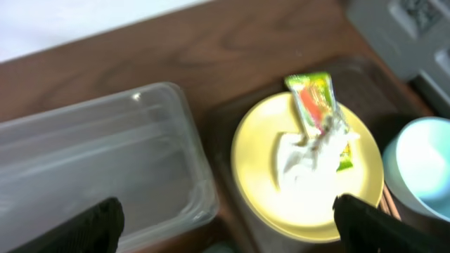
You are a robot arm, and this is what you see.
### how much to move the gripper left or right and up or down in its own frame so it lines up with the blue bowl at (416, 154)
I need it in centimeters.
25.6 to the right, 9.5 down

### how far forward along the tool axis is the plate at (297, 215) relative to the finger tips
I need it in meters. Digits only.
0.128

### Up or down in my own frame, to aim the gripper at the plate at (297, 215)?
down

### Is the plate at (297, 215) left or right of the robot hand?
right

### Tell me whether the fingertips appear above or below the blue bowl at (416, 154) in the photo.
below

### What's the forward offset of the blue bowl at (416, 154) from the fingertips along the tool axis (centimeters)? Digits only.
18.7

